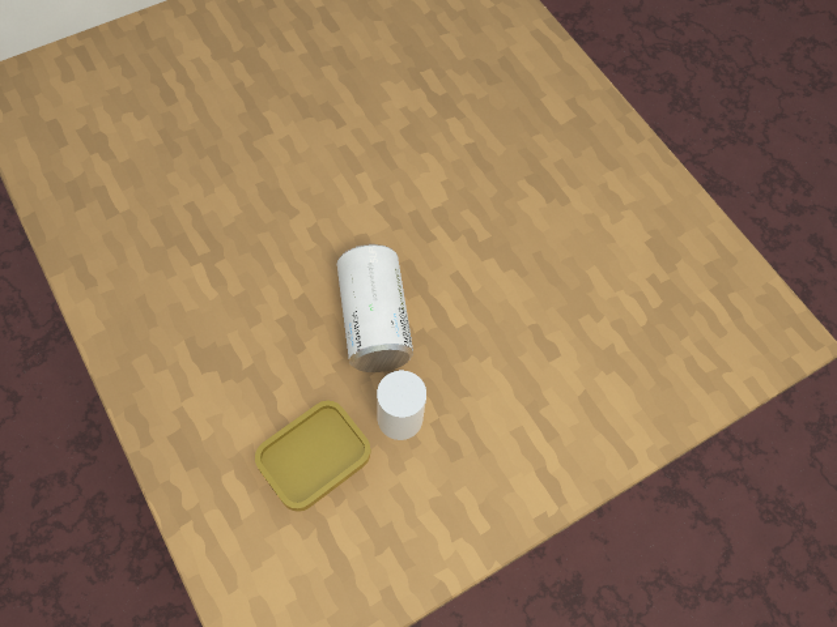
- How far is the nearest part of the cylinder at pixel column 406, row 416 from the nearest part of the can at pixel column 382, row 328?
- approximately 1.1 inches
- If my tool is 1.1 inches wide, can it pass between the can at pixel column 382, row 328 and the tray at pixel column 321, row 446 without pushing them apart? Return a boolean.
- true
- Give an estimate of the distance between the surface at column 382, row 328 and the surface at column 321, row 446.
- approximately 5.2 inches
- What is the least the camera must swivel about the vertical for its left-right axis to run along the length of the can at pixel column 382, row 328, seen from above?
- approximately 81 deg
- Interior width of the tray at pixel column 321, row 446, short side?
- approximately 2.6 inches
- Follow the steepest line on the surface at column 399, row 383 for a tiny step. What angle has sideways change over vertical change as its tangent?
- approximately 90 deg
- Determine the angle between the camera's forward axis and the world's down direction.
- approximately 26 deg
